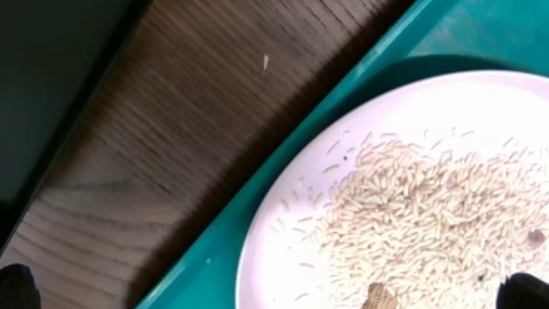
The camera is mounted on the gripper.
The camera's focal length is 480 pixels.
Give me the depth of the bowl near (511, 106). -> around 7.5 in
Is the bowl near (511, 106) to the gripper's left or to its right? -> right
